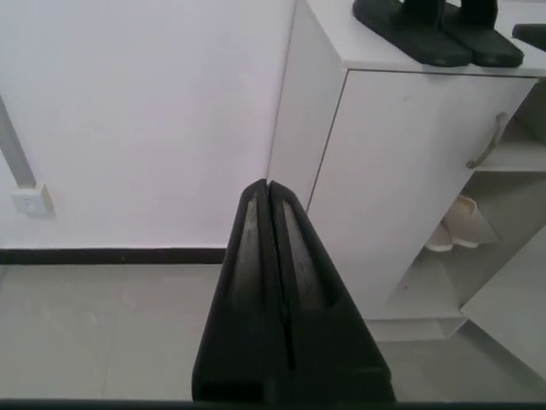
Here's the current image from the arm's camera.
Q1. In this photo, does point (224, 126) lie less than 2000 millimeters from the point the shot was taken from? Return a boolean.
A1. true

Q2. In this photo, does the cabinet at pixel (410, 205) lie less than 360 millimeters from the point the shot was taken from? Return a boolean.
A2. false

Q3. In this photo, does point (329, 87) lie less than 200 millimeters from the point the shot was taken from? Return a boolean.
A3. false

